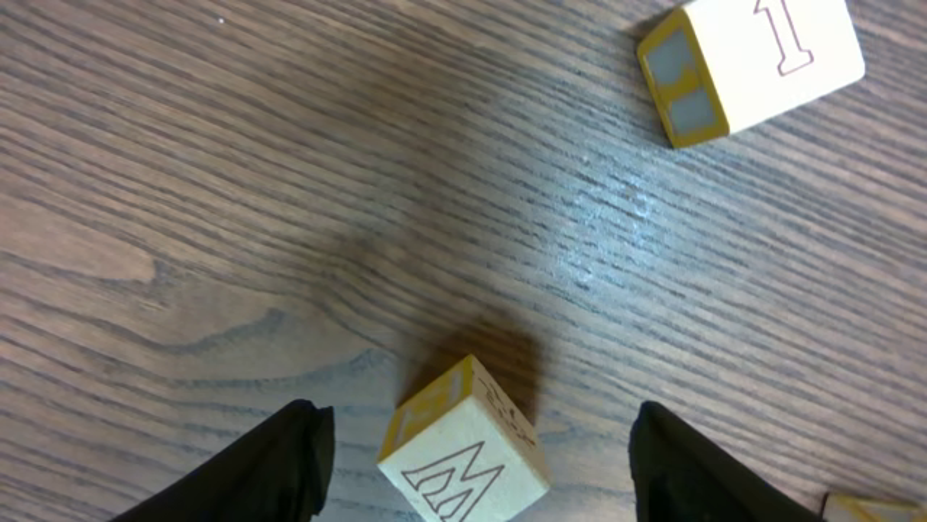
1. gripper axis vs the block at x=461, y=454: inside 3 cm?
Yes.
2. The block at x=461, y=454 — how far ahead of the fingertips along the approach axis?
Approx. 0.3 in.
